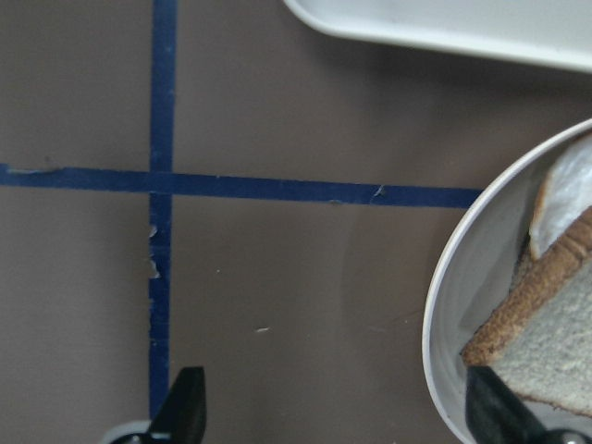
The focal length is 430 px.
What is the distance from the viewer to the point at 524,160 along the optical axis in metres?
0.17

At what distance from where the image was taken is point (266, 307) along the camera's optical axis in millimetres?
212

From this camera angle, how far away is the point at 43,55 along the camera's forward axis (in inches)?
6.69

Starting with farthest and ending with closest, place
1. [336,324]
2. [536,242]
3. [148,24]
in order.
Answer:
[336,324] → [536,242] → [148,24]

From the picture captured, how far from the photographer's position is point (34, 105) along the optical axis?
17.5 cm

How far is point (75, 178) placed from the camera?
18.5 centimetres

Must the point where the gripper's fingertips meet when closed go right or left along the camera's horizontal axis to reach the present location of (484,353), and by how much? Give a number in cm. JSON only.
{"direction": "right", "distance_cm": 7.2}

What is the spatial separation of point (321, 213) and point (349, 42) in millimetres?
75

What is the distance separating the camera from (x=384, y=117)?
0.625 feet

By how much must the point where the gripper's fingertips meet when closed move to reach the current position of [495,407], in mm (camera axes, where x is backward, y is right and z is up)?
(38, 44, 5)

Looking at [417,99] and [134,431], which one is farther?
[134,431]

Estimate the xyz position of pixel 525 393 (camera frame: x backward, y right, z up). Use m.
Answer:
(-0.204, 0.108, -0.083)

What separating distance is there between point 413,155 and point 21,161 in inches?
6.74

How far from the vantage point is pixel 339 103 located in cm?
18.7

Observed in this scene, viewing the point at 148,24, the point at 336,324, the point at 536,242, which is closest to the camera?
the point at 148,24

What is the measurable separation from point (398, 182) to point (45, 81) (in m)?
0.16

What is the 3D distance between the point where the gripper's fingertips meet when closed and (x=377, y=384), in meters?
0.08

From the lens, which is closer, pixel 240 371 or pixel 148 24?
pixel 148 24

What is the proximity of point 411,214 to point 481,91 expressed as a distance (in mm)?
63

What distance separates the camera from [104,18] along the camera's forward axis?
0.17 meters

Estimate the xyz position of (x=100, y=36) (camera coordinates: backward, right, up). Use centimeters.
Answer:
(-17.0, -8.0, 7.4)

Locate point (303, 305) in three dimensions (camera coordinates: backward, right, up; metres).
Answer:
(-0.214, 0.002, -0.042)

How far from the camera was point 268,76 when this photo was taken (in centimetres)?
18.1

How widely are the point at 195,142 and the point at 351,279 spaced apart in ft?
0.32

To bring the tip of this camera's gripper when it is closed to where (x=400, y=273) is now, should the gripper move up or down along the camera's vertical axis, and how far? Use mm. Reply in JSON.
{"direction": "up", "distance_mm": 32}

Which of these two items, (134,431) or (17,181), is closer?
(17,181)

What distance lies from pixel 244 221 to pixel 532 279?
129 mm
